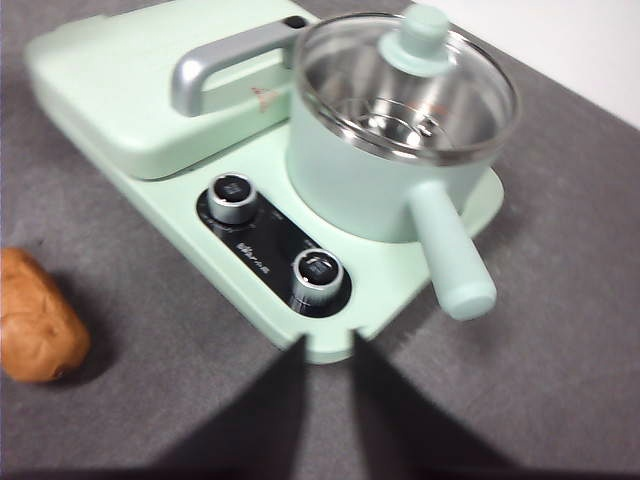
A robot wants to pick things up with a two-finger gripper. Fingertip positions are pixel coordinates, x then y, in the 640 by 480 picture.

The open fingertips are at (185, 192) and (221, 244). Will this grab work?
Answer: No

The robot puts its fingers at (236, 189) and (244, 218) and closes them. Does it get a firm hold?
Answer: No

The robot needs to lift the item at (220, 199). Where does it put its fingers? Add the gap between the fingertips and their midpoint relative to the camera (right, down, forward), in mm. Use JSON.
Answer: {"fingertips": [[222, 165], [242, 249]], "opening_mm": 82, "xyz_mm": [-70, -25, 327]}

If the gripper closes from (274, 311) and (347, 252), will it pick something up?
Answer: No

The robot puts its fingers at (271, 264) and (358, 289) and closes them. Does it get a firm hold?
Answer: Yes

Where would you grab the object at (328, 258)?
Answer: [[275, 270], [352, 293]]

